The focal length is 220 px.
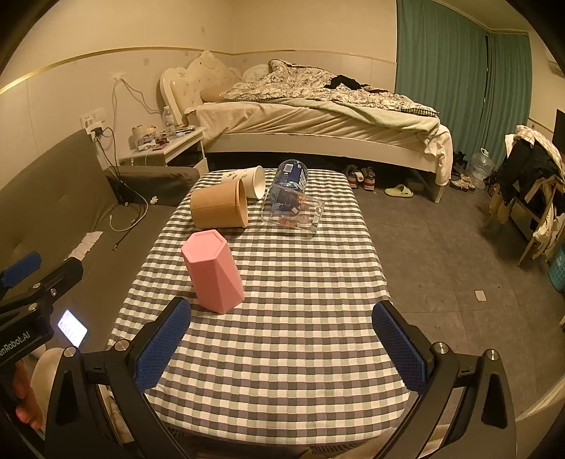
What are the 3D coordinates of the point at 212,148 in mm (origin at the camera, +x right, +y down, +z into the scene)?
(-509, -645, 1434)

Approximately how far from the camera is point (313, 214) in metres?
0.346

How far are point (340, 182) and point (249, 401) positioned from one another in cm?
49.4

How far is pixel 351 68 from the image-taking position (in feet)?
6.511

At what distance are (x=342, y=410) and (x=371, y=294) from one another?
16.4cm

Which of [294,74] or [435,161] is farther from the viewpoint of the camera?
[294,74]

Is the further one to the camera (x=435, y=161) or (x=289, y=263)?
(x=435, y=161)

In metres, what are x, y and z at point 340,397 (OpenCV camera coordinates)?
(0.062, 0.171, 0.180)

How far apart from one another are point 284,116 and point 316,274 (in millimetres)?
1258

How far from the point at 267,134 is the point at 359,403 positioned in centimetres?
144.9

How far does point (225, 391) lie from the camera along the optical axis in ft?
0.613

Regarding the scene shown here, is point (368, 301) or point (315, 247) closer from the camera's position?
point (368, 301)

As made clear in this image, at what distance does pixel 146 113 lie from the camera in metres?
1.098

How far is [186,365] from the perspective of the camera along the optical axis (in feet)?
0.675

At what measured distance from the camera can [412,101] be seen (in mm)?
1434

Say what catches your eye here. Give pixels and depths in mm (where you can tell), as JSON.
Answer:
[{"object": "brown paper cup", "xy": [221, 207], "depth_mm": 338}, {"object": "blue can", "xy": [291, 177], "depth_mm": 407}, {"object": "white paper cup", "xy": [247, 184], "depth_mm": 422}, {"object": "clear glass", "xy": [295, 214]}]

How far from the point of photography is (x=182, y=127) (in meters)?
1.281

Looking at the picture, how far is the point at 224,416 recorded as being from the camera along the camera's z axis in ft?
0.537
